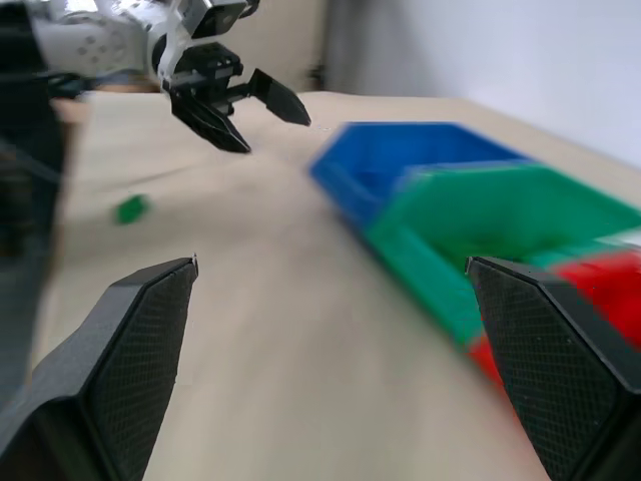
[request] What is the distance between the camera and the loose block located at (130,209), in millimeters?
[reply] 326mm
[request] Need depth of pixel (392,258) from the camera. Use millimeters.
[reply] 280mm
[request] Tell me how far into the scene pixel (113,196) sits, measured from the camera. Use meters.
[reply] 0.355m
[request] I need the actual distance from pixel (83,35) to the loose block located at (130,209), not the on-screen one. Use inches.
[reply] 5.4in
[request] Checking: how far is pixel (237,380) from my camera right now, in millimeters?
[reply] 211mm
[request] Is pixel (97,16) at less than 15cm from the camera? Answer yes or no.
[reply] no
